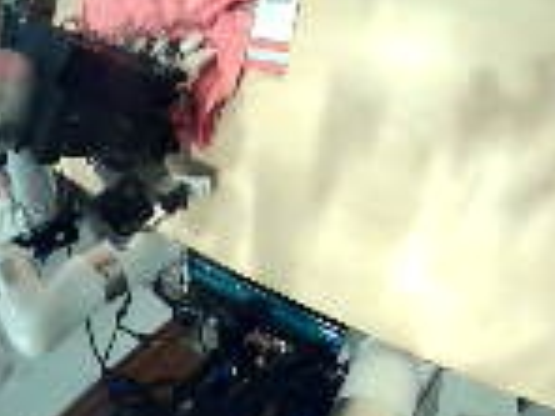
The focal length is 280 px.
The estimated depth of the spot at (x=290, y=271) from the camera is 34.5 cm.
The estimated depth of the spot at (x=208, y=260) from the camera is 51.0 cm.
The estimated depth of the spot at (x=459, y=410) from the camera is 76.4 cm.
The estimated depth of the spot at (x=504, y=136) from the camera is 18.0 cm.
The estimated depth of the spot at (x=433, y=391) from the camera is 96.4 cm.
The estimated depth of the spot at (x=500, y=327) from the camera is 21.5 cm.
